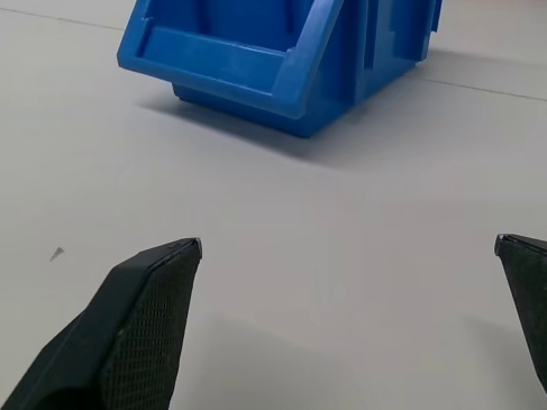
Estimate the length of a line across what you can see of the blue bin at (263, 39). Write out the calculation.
Actual size ≈ 19.3 cm
Opposite edges: (122, 39), (428, 39)
Size in the image = 428 − 122 = 306 px
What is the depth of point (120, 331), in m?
0.063
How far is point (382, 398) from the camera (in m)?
0.114
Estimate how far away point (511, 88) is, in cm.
29.4
